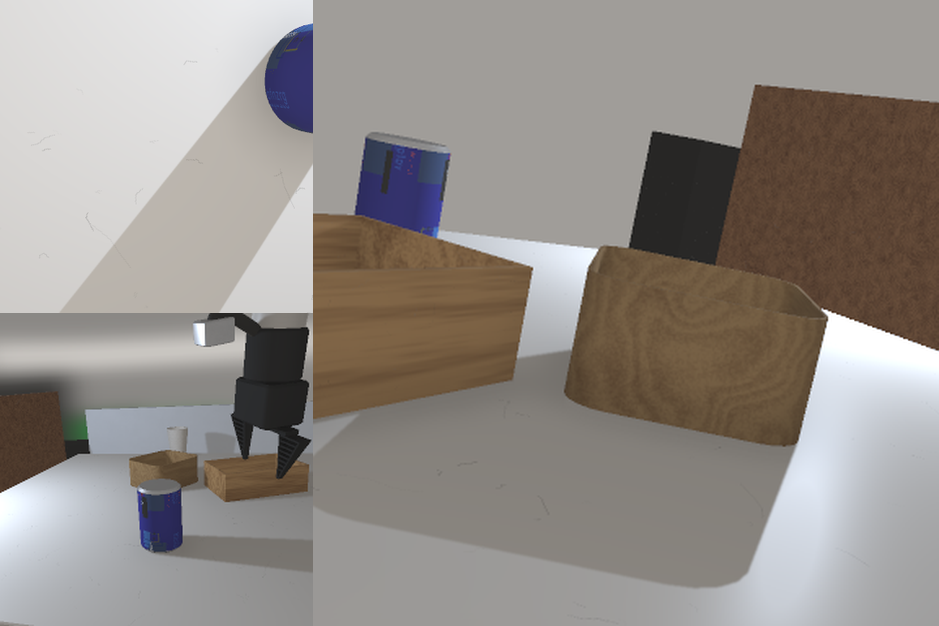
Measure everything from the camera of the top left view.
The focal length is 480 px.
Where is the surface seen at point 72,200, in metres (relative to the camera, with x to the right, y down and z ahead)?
(-0.055, 0.029, 0.314)

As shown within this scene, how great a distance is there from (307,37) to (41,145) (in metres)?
0.177

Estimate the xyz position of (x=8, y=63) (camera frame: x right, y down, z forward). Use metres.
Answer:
(-0.091, -0.057, 0.292)

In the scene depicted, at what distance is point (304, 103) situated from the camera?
28.0 cm

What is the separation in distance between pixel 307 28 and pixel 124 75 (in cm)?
12.0

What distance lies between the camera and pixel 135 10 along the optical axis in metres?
0.304

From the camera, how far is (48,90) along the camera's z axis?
0.300 m

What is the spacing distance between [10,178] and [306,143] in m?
0.206

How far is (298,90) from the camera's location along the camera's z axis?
0.925 ft

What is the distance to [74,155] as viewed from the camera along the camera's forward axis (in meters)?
0.310

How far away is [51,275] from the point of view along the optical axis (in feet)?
1.046

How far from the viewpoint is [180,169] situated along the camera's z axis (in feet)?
1.071

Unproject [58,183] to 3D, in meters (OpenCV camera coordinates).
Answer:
(-0.064, 0.017, 0.310)

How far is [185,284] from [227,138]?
10.8 centimetres

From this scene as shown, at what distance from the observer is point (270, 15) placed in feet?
1.061

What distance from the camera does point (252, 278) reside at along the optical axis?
0.352m
